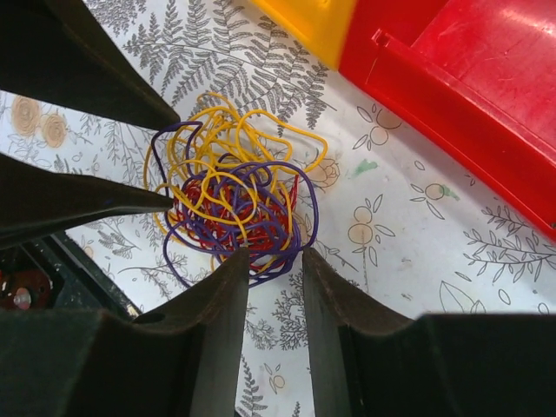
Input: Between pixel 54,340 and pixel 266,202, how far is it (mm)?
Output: 150mm.
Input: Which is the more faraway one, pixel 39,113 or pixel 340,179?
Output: Pixel 39,113.
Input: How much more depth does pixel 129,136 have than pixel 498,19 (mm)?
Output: 92mm.
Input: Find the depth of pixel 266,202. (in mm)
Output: 181mm.
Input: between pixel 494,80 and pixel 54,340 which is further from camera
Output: Pixel 494,80.
